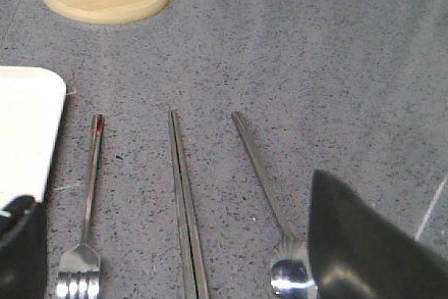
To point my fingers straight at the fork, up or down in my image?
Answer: Go down.
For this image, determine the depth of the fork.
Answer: Roughly 0.293 metres.
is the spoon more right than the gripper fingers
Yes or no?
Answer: Yes.
